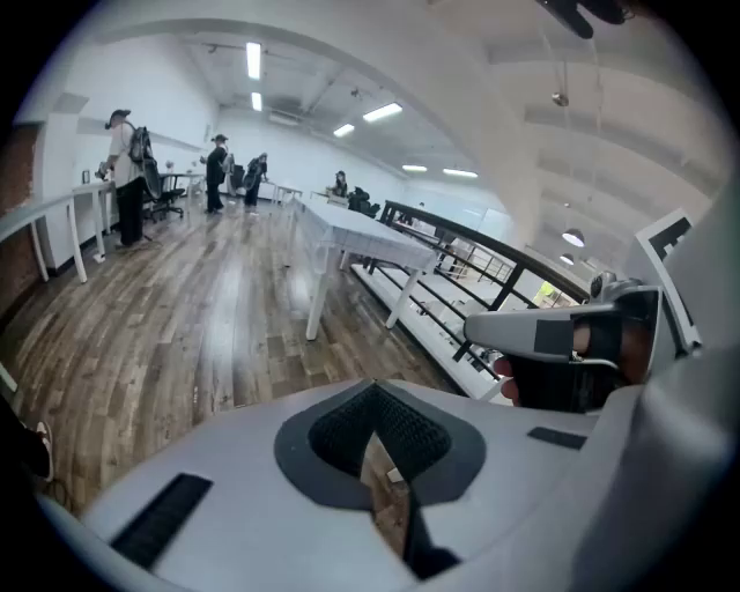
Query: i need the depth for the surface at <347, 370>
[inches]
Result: 39.6 in
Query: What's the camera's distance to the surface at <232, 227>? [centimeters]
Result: 227.0 cm
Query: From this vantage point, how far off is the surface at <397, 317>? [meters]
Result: 1.473 m
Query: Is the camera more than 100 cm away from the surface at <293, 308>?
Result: Yes
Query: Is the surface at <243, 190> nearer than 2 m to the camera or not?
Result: No
